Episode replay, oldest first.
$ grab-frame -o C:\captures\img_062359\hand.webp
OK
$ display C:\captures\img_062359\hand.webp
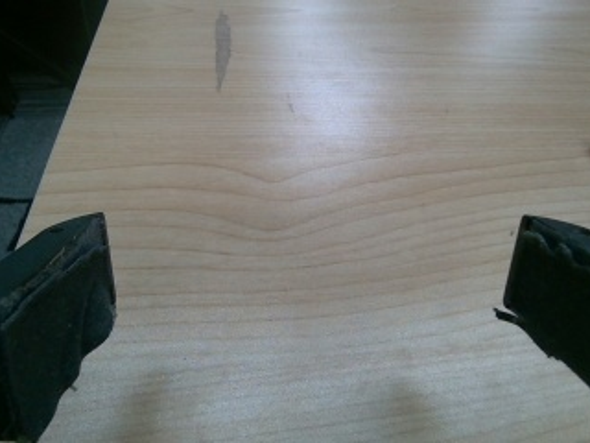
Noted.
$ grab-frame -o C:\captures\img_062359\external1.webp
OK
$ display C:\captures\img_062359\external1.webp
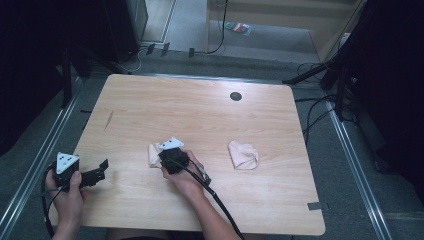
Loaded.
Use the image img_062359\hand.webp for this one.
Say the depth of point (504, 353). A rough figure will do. 13 cm
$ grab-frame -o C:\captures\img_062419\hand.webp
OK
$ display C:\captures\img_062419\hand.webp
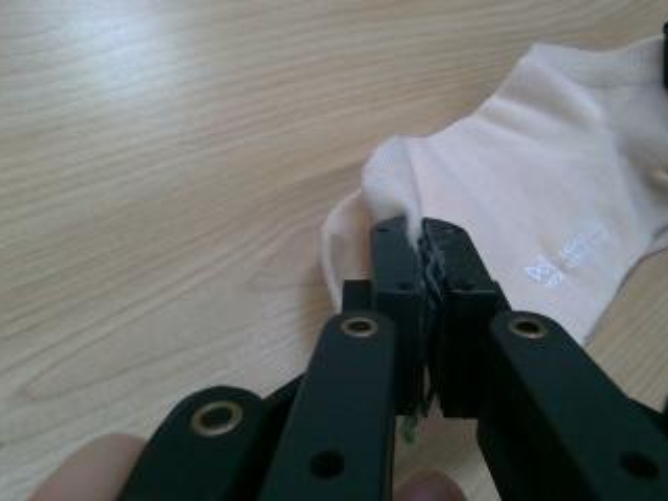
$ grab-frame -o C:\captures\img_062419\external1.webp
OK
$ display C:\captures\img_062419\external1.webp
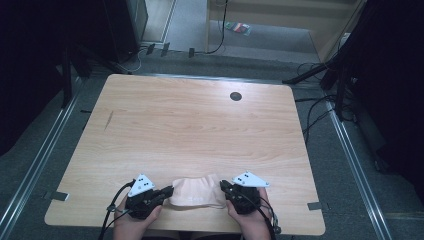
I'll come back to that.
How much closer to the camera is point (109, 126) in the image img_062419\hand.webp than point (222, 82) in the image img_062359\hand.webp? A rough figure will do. 5 cm
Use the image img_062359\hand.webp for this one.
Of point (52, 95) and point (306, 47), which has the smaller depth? Point (306, 47)
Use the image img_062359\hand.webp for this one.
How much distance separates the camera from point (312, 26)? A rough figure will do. 25 cm
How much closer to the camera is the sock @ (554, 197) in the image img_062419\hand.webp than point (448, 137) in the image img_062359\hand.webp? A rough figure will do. 3 cm
